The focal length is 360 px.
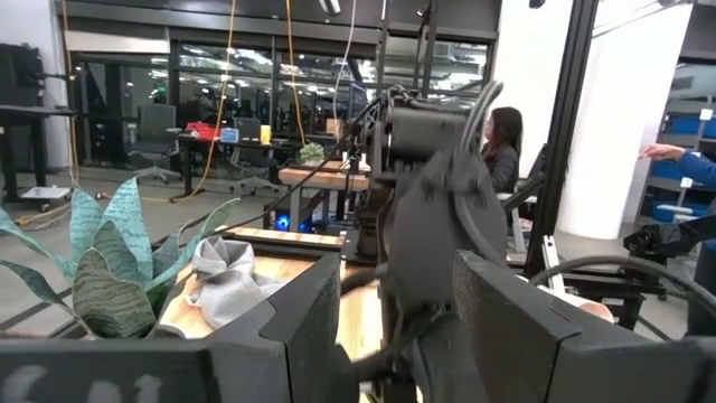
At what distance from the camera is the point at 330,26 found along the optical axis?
4193mm

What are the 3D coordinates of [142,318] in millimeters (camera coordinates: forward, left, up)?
(317, 194, -100)

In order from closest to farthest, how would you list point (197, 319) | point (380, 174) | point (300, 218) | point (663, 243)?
point (380, 174) → point (197, 319) → point (663, 243) → point (300, 218)

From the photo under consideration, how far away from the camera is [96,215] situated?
37.4cm

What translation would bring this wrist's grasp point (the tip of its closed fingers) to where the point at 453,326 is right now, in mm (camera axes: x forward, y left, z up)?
(104, -44, -53)

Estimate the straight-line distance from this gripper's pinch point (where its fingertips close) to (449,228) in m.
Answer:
0.086

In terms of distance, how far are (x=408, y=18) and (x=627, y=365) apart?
4.585m

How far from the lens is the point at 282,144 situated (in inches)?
140.09

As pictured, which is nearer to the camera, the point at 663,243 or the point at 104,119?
the point at 663,243

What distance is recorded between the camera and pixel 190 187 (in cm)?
385.7

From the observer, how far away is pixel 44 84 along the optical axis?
3277 millimetres

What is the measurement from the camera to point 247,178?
12.923 feet

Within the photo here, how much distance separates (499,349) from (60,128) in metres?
4.621

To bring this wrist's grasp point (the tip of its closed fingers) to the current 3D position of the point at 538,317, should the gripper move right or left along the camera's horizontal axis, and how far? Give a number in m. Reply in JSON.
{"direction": "right", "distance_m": 0.022}

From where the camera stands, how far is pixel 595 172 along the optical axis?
4.078 m

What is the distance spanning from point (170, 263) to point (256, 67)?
437.8 cm

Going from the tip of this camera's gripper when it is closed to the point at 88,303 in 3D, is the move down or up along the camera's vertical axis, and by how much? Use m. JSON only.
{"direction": "down", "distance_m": 0.057}

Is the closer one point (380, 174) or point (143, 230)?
point (380, 174)

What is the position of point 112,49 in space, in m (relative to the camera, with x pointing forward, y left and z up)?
(4.134, 2.879, 1.792)

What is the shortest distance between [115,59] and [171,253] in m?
4.922

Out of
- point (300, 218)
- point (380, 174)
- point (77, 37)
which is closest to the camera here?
point (380, 174)

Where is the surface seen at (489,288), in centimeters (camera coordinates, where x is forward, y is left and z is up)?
(8.1, -2.8, -1.9)

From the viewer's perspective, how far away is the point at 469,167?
194 millimetres

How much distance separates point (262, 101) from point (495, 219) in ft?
14.868

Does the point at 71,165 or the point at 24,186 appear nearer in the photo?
the point at 24,186

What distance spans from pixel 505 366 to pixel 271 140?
3.771m

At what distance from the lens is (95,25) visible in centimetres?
404.3
